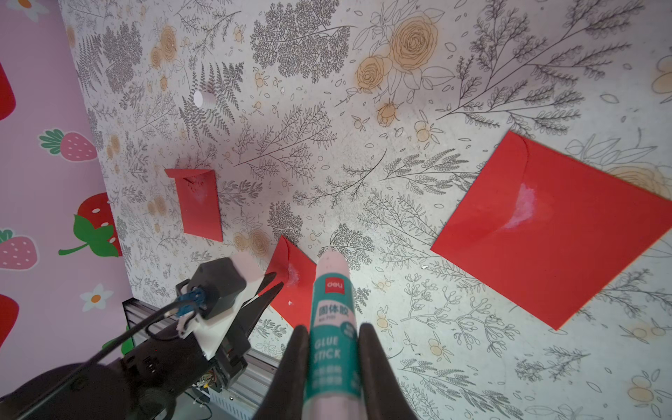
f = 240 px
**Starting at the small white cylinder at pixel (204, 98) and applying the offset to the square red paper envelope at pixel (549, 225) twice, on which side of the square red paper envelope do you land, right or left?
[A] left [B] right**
[B]

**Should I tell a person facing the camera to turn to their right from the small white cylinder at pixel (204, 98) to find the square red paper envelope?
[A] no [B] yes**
[A]

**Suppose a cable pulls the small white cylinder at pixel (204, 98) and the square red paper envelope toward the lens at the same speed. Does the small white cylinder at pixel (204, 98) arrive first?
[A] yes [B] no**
[B]

